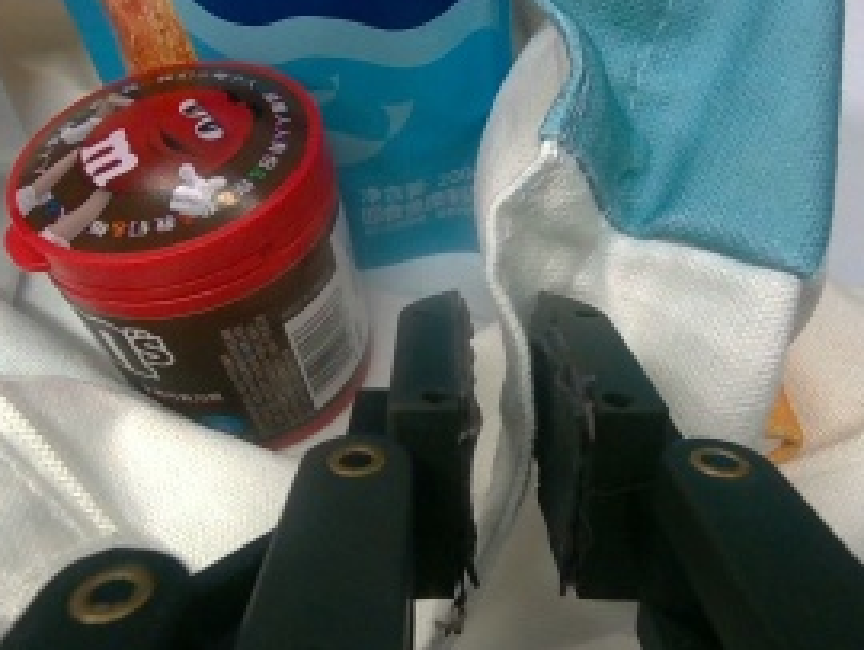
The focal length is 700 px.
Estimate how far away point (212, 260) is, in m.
0.127
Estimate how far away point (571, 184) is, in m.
0.103
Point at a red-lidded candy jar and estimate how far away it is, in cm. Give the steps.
Location: (187, 251)
Edge pixels: (59, 285), (333, 234)
Size in the image = sqrt((333 - 59)^2 + (285 - 234)^2) = 279 px
True size: about 5.3 cm
Depth = focal length * true size / size in the image = 700 * 5.3 / 279 = 13.3 cm
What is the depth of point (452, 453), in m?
0.078
